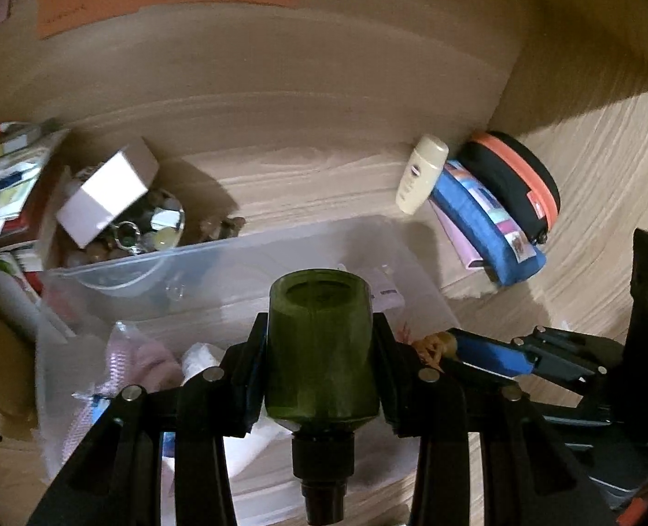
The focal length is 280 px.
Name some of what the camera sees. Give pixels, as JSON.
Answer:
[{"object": "dark green glass bottle", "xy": [321, 344]}, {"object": "clear plastic bin", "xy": [239, 251]}]

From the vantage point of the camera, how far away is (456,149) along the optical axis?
36.0 centimetres

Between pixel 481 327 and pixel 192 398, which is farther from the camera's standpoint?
pixel 481 327

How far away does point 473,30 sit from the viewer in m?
0.205

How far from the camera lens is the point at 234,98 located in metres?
0.196

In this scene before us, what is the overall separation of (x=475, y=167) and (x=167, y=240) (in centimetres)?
35.3

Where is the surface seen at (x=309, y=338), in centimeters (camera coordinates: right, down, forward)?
(-0.5, 2.4, 8.9)

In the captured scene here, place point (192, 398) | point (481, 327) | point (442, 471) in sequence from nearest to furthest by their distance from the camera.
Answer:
point (442, 471) → point (192, 398) → point (481, 327)

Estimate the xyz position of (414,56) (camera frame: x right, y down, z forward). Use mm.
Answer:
(93, -208, 220)

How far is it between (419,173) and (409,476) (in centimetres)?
30.5

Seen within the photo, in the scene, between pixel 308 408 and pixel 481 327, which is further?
pixel 481 327

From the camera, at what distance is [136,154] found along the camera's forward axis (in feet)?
0.515

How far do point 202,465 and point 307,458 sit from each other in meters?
0.040

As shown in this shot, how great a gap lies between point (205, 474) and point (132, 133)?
23.9cm

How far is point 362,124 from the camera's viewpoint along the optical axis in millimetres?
272

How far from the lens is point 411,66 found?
23.0cm

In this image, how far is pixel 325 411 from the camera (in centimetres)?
7.7

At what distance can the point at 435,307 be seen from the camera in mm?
184
